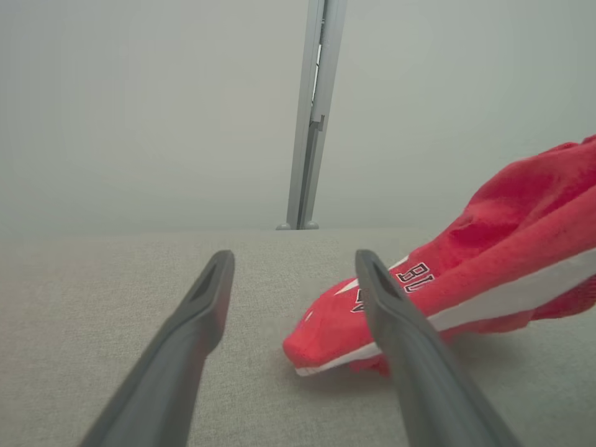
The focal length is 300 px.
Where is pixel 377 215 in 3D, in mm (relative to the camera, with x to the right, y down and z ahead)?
(212, -22, 803)

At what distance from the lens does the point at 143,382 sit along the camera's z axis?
60mm

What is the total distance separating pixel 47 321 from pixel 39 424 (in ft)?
0.30

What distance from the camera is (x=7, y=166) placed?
528mm

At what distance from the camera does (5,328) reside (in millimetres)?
222

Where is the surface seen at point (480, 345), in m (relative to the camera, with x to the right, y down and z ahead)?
(0.169, 0.112, 0.269)

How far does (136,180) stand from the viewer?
0.60 meters

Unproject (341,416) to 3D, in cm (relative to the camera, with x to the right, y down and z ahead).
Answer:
(2.9, 12.8, 19.4)

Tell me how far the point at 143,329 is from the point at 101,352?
32 millimetres

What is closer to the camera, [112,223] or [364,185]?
[112,223]

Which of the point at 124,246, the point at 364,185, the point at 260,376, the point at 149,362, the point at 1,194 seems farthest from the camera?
the point at 364,185

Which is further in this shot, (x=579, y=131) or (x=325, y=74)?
(x=579, y=131)

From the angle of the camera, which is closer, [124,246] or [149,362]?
[149,362]

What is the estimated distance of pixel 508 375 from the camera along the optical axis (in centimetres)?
24.3

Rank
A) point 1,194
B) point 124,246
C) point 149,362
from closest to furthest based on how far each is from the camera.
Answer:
point 149,362 < point 124,246 < point 1,194

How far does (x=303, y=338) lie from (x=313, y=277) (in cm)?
12.5

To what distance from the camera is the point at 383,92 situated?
0.67 meters

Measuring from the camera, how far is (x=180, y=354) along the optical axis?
67 mm

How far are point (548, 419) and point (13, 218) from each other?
32.79 inches

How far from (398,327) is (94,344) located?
238 millimetres

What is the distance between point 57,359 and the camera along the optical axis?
20.3 cm

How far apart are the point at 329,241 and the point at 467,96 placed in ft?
1.87

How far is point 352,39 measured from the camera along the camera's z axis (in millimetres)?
605
